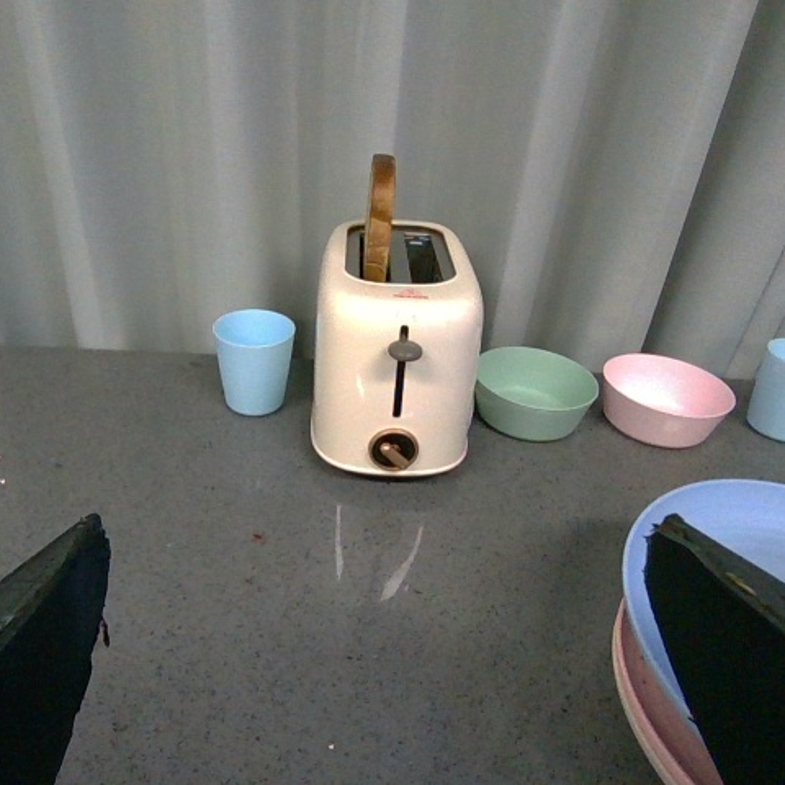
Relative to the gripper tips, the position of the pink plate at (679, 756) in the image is lower.
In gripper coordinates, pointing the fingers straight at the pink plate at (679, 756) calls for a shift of 16 centimeters right and 22 centimeters down.
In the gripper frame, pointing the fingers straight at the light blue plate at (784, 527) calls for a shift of 28 centimeters right and 19 centimeters down.
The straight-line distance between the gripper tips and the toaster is 39 centimeters.
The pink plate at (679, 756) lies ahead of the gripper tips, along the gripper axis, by 10 centimeters.
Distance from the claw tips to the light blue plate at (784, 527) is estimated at 41 centimeters.
